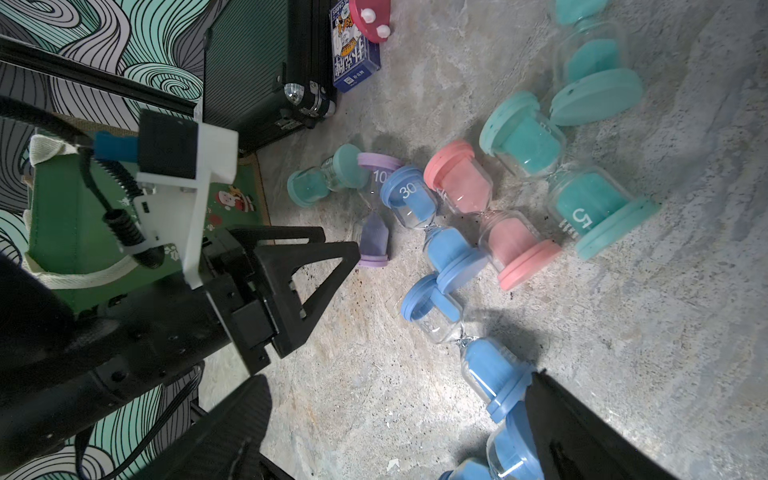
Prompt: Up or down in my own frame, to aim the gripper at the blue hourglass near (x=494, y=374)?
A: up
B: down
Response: B

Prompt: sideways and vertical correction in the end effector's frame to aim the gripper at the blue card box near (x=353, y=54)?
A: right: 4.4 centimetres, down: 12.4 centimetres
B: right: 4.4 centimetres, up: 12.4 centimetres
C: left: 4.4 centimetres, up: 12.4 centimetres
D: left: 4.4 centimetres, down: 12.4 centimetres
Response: C

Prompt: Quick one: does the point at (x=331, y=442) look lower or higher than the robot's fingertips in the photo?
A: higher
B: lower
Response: B

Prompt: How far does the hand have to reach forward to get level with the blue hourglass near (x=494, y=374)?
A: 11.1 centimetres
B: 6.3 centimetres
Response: B

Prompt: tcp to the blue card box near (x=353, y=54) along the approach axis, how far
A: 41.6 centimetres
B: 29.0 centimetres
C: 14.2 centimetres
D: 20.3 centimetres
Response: B

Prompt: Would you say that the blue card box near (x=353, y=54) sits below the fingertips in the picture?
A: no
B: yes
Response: A

